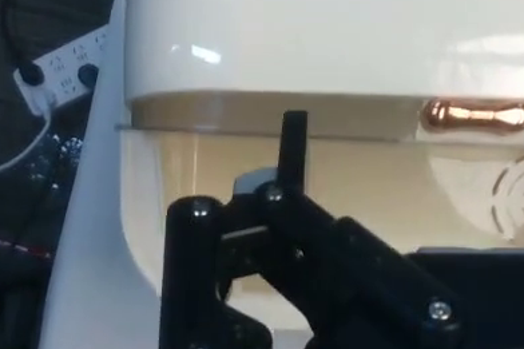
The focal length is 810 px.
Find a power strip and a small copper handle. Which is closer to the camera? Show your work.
Power strip: pixel (62, 63), depth ≈ 136.0 cm
Small copper handle: pixel (436, 119), depth ≈ 36.4 cm
Depths: 36.4 < 136.0
Closer to the camera: small copper handle
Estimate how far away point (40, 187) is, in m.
1.41
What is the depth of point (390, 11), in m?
0.34
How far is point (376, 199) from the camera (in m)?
0.61
